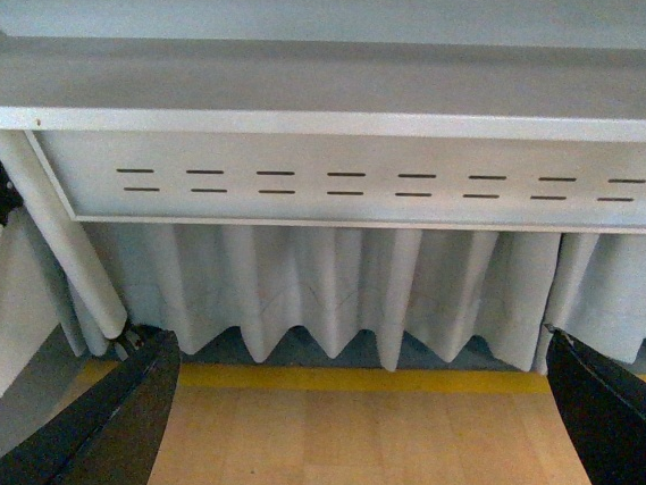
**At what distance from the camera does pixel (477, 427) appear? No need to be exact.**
0.74 m

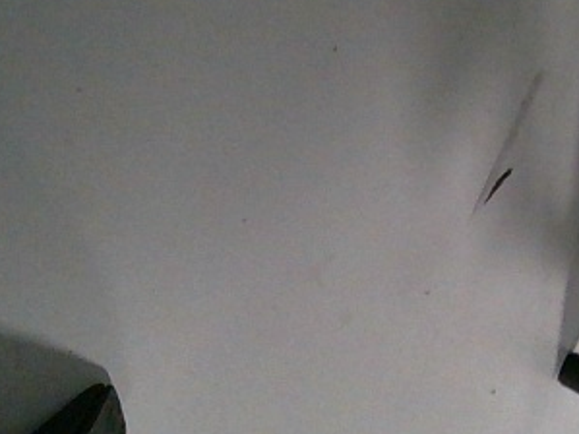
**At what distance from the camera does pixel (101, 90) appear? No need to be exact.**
0.08 m

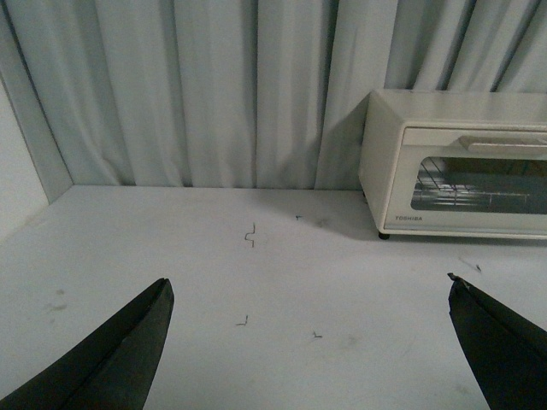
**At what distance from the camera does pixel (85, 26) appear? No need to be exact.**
0.53 m

